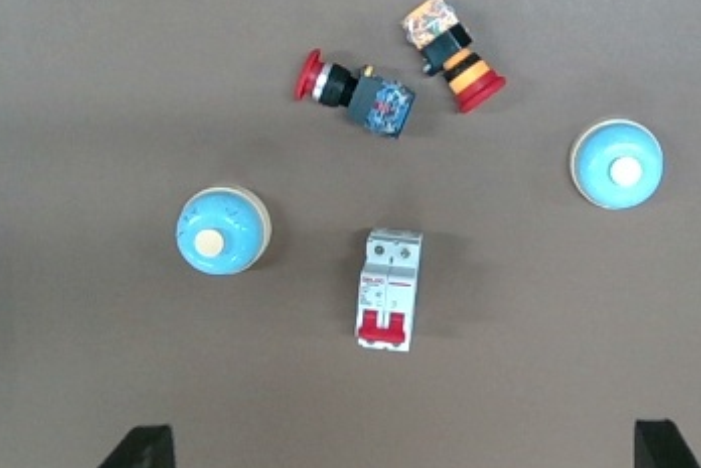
What lateral offset separates the white breaker from the gripper's fingertips?
=> 28 mm left
fingertips to the white breaker, forward component along the tool axis only?
=> 342 mm
